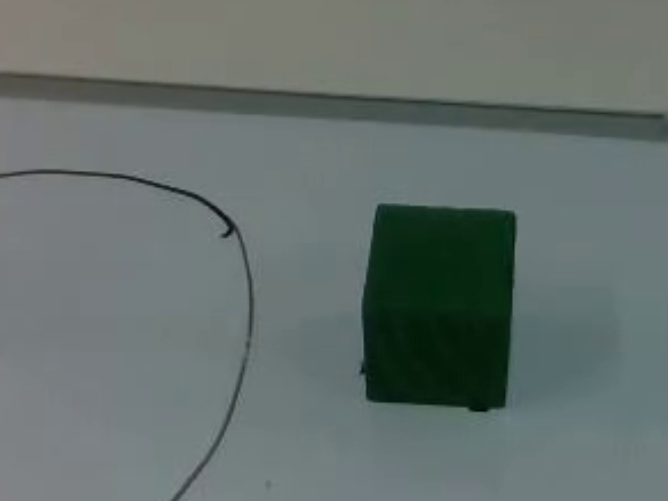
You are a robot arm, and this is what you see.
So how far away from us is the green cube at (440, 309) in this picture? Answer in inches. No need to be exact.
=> 18 in.
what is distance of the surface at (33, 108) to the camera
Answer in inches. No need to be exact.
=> 25 in.
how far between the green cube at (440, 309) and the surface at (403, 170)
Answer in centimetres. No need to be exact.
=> 14 cm.
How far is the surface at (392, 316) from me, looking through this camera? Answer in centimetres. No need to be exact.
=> 45 cm.
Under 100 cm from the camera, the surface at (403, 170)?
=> Yes.
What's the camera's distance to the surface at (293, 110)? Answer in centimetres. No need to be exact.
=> 61 cm.
